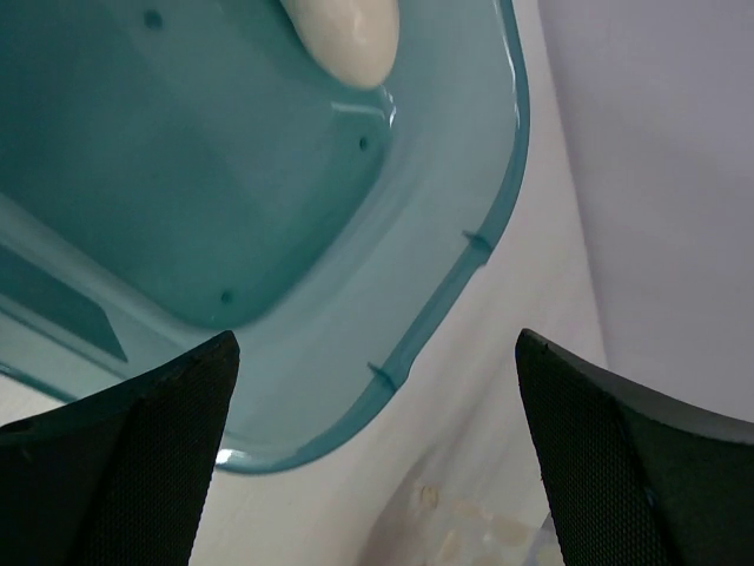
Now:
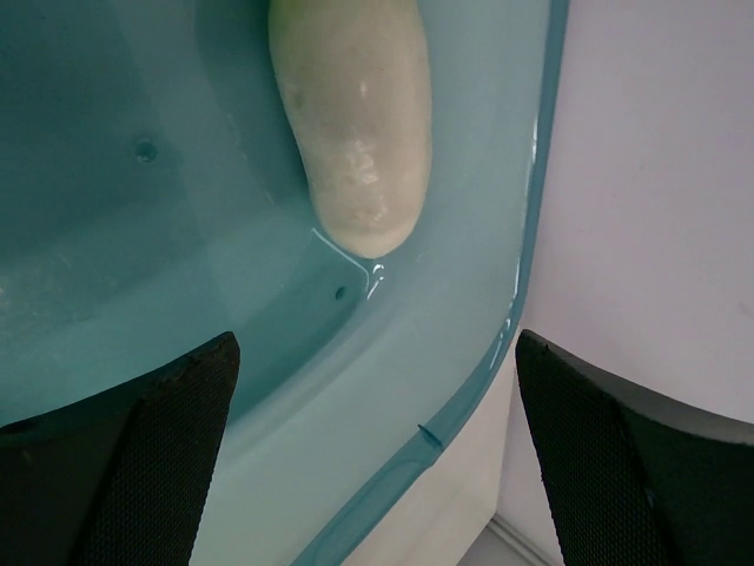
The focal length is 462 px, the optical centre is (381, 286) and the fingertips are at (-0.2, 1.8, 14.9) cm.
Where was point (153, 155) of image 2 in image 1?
[159, 22]
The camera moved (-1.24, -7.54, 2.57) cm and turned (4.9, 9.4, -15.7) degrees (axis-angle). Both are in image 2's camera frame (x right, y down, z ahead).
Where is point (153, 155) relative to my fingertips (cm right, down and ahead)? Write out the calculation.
Same point in image 1: (159, 22)
Lens distortion: small
With the camera's turn undone = (159, 22) rotated by (-4.9, -9.4, 15.7) degrees = (153, -8)
Parallax in y = -8 - 155 = -163 px
Pixels from centre = -8 - 286 = -294 px
Depth = (focal length * move down - pixels from centre * move ahead) / parallax = (462 * (-7.54) - (-294) * 2.57) / (-163) = (-3483.48 - (-755.58)) / (-163) = -2727.9 / (-163) = 16.7 cm
Right of the camera = (x - centre x) * depth / focal length = (153 - 381) * 16.7 / 462 = -8.2 cm
Down from the camera = (y - centre y) * depth / focal length = (155 - 286) * 16.7 / 462 = -4.7 cm
Offset = (right, down, depth) - fingertips = (-8.2, -4.7, 16.7) - (-0.2, 1.8, 14.9) = (-8.0, -6.5, 1.8) cm
Between the fingers? no
